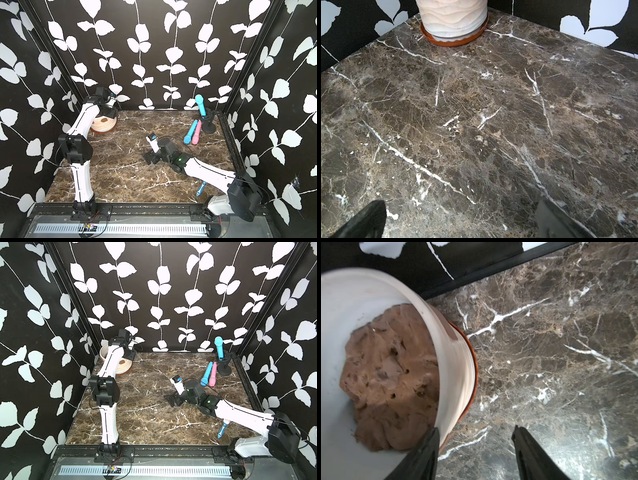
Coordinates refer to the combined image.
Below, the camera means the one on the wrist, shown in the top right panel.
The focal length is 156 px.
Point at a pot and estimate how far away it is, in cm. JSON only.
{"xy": [450, 10], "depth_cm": 37.0}
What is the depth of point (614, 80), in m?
0.33
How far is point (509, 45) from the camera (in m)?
0.43
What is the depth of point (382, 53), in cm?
48.6
